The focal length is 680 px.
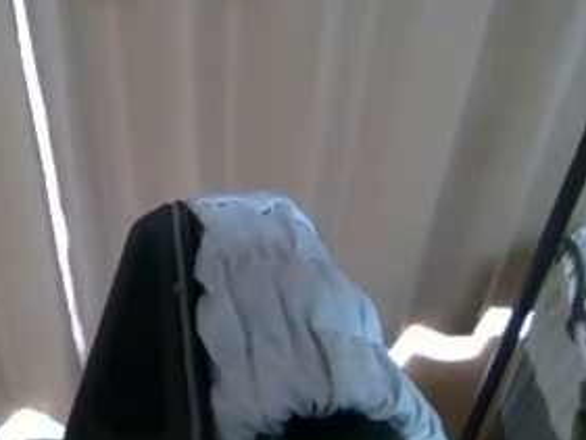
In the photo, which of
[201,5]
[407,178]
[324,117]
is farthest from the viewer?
[407,178]

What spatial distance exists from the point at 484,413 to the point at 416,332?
310mm

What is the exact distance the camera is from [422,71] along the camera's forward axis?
99.7cm

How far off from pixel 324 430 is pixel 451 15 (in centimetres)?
94.3

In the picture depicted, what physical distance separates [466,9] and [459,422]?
73.6 centimetres

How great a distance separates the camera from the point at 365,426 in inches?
3.23

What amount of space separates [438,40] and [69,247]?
0.578 meters

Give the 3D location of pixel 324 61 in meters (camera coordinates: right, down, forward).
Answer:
(0.032, -0.201, 0.899)

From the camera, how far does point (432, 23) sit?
95.7cm

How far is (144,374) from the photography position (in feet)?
0.259

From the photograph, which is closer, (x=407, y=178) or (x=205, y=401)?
(x=205, y=401)

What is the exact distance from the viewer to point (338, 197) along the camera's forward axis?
1.087 m

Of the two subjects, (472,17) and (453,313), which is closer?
(472,17)

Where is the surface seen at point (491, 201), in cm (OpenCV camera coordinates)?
(31.3, -3.0, 121.4)

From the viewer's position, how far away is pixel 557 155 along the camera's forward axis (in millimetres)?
1210

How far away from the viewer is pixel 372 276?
4.010ft

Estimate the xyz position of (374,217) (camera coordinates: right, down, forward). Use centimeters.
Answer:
(12.0, -0.3, 114.1)

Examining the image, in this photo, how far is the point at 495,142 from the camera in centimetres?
112.7

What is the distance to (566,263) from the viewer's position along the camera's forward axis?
0.972m

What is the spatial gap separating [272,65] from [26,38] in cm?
31.7

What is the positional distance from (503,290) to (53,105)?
93.2cm

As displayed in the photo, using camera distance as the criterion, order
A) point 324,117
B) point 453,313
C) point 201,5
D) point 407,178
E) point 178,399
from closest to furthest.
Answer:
point 178,399
point 201,5
point 324,117
point 407,178
point 453,313

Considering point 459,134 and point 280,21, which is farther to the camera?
point 459,134
